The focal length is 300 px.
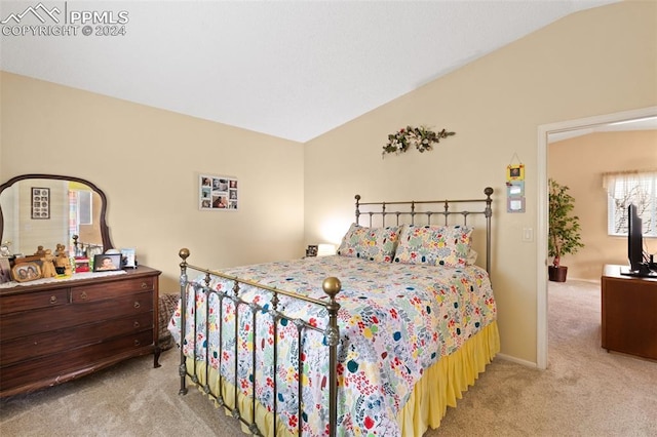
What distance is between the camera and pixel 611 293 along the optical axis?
2.82m

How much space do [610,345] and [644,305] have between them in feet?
1.52

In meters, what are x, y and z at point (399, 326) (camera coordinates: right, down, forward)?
(0.35, 0.53, 1.47)

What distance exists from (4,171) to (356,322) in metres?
2.95

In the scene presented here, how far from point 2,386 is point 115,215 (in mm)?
1444

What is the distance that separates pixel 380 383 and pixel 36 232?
2927 mm

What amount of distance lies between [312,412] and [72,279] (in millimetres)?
2020

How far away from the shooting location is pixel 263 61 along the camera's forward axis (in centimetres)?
257

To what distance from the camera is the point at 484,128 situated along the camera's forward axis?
288 cm

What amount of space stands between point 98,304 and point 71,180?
1.15 metres

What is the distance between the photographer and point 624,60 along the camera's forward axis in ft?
7.38

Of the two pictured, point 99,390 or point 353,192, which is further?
point 353,192

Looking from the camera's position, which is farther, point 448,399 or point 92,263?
point 92,263

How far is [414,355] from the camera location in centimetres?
151

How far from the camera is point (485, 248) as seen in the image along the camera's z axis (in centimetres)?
289

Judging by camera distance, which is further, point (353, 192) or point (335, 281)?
point (353, 192)

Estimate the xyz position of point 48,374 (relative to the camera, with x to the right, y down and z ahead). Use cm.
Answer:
(-191, 107, 206)

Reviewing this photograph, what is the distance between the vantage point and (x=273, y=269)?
2.34 metres

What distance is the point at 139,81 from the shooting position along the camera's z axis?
2.64m

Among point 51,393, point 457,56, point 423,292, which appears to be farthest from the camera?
point 457,56

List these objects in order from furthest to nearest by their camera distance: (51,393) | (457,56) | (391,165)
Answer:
(391,165) > (457,56) > (51,393)

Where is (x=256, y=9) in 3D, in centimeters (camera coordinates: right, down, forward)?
(-48, -139, 201)

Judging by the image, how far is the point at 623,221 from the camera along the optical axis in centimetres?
536
